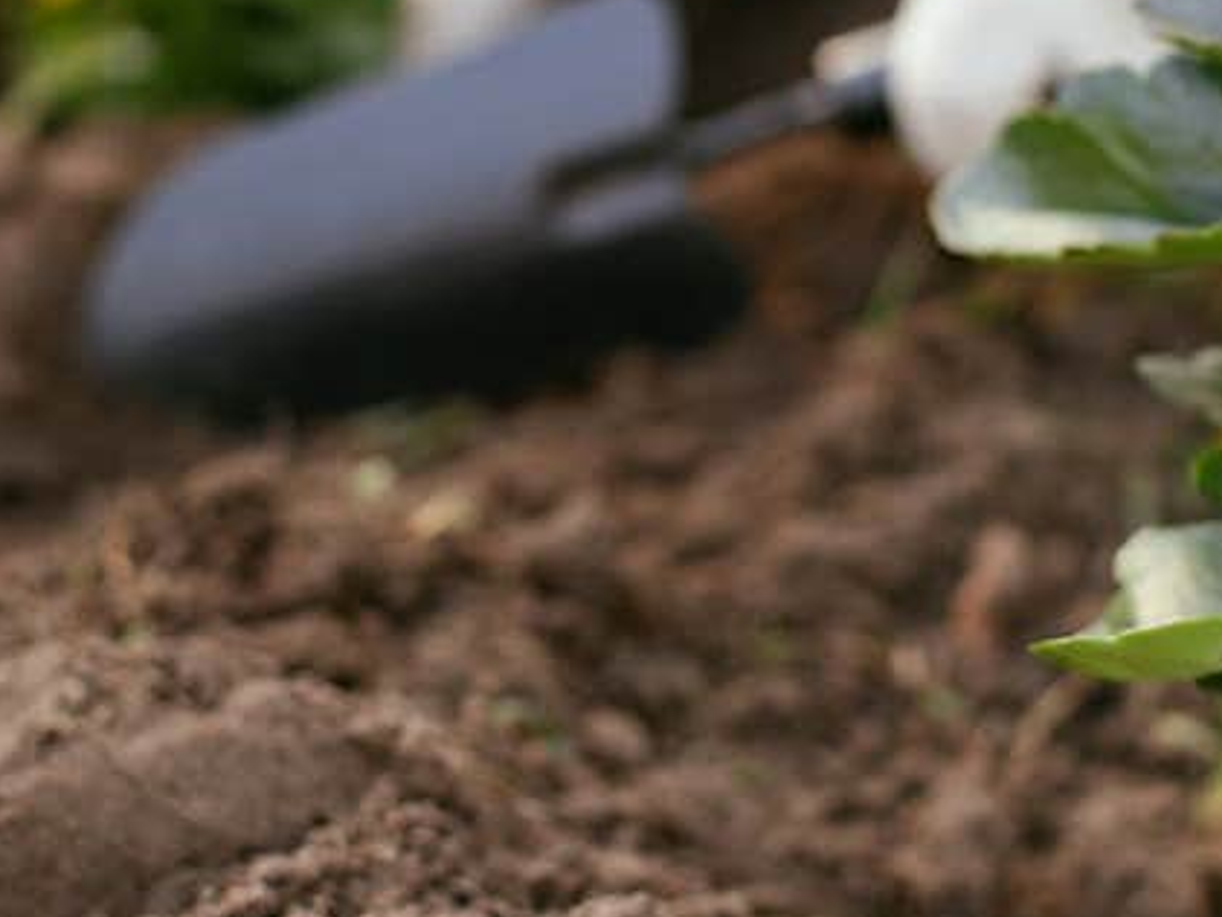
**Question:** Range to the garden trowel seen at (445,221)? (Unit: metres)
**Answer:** 0.915 metres

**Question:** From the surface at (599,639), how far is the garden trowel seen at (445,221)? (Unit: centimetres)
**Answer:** 15.3 centimetres

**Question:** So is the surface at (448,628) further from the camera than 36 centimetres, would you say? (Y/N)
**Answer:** Y

